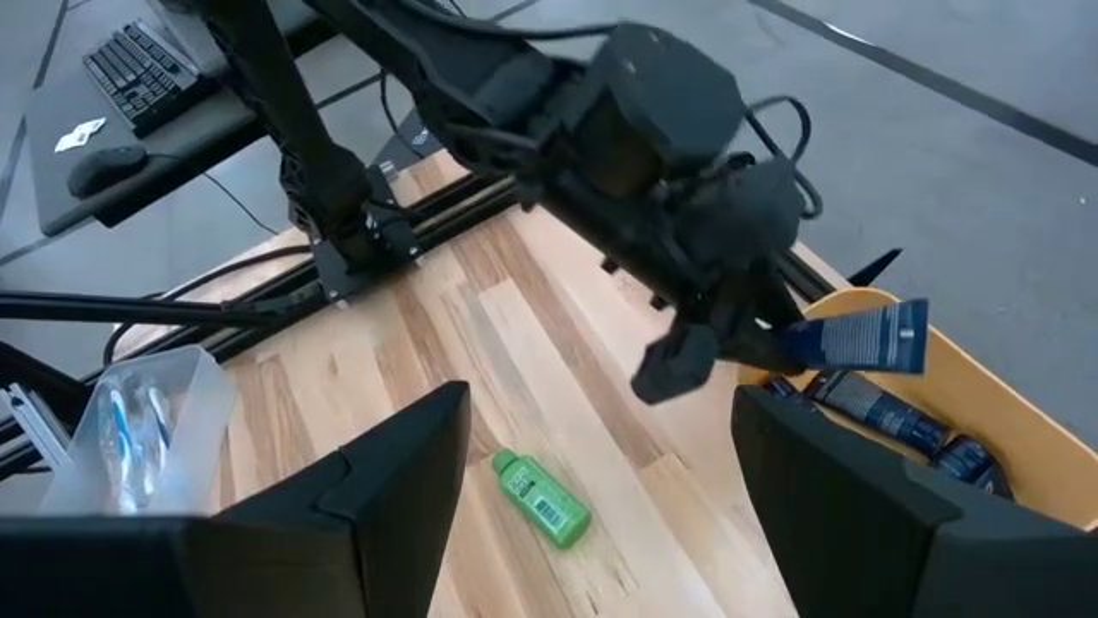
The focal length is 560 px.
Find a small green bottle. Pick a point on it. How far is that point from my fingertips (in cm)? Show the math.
Where the fingertips would meet: at (604, 406), depth ≈ 10.9 cm
Small green bottle: at (551, 507), depth ≈ 45.2 cm
Forward = object depth − fingertip depth = 45.2 − 10.9 = 34.3 cm
Right of the fingertips ≈ -0.9 cm
Down from the fingertips ≈ 14.0 cm
Total distance = √(forward² + right² + down²) = √(34.3² + (-0.9)² + 14.0²) = 37.1 cm
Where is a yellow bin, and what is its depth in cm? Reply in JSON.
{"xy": [1050, 464], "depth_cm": 35.7}
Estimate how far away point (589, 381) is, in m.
0.541
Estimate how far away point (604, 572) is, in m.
0.439
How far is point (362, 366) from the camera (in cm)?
62.0
